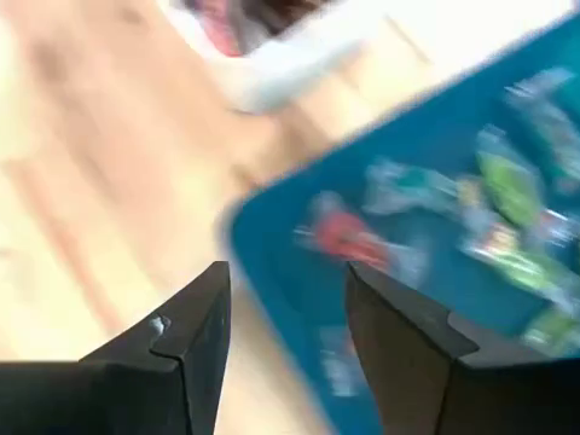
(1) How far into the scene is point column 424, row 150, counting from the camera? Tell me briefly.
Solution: It's roughly 25.6 cm from the lens.
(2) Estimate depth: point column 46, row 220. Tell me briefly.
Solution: I'd say 24.3 cm.
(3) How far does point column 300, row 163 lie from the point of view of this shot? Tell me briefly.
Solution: About 25.7 cm.
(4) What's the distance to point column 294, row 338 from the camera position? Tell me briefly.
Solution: 24.1 cm or so.
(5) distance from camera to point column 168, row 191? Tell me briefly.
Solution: Approximately 25.0 cm.
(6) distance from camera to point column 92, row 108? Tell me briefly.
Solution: Approximately 25.5 cm.
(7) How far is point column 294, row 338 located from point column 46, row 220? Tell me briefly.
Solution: My estimate is 17.6 cm.
